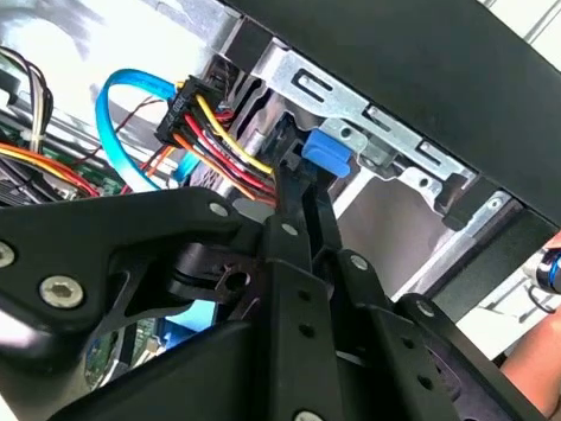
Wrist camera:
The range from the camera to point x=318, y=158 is 158 millimeters.
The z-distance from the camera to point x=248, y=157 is 163 millimeters.
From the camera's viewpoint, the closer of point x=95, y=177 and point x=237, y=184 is point x=237, y=184.
